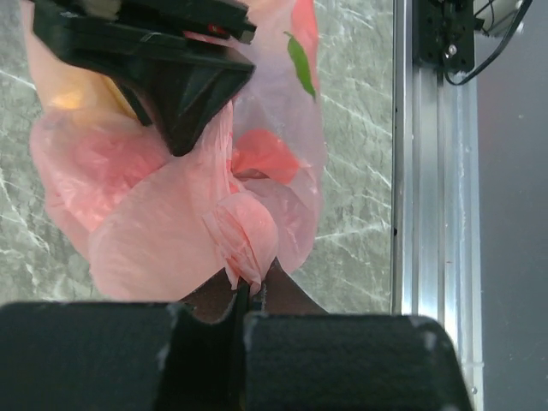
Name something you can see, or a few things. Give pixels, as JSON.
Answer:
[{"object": "crinkly pink plastic bag", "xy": [154, 213]}]

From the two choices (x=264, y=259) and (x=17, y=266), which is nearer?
(x=264, y=259)

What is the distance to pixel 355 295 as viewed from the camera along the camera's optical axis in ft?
1.022

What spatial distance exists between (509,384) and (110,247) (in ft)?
1.267

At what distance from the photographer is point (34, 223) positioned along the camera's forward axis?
0.267 metres

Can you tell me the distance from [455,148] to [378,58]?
126 mm

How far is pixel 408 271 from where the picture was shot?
1.063ft

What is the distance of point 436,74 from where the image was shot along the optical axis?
0.361 meters

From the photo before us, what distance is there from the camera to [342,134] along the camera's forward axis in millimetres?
330

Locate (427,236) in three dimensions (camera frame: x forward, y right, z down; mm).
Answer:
(333, 155, 29)

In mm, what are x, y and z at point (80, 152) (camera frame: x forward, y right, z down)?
(214, -124, -35)

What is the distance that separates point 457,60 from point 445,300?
25.3cm

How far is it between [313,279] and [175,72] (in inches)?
8.35

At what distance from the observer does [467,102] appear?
1.191ft

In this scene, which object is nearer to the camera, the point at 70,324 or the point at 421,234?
the point at 70,324

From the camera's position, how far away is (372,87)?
0.344m

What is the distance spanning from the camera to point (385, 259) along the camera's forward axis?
322mm

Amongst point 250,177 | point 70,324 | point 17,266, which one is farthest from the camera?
point 17,266
